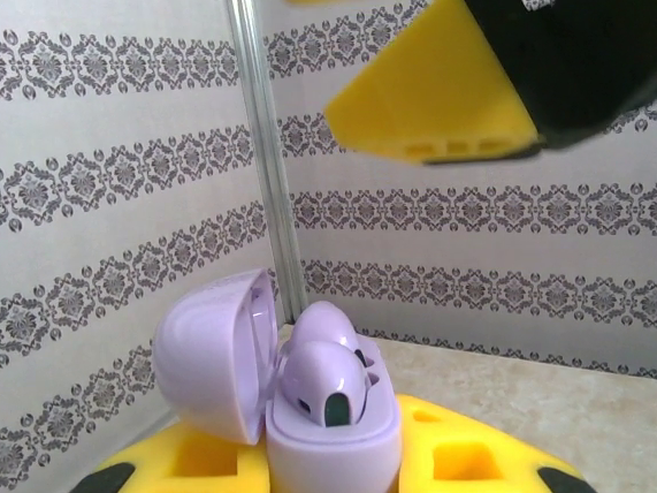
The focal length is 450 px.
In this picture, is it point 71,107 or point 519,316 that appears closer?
point 71,107

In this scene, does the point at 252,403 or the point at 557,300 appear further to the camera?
the point at 557,300

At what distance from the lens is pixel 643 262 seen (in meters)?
0.59

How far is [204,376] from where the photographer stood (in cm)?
5.8

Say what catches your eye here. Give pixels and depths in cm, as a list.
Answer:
- lilac charging case [334,455]: 5.7 cm

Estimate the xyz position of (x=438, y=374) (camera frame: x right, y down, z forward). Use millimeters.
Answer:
(157, 183, 640)

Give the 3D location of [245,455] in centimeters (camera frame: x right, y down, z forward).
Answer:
(-1.2, 3.0, 6.3)

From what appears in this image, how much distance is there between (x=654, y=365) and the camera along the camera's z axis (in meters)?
0.62

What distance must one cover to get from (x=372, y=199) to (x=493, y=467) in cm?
71.1

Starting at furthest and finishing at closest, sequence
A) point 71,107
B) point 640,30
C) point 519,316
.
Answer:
point 519,316
point 71,107
point 640,30

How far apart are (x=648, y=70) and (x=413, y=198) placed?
0.62 m

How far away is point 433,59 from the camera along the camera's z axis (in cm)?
14.1

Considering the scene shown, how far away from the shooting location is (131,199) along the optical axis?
0.61 metres

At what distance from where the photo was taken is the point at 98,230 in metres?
0.57

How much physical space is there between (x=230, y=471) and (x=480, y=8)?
14.4 cm

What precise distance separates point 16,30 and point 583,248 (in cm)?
74.0

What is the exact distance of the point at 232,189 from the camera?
2.550ft

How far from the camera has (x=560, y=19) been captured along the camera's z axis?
134 mm
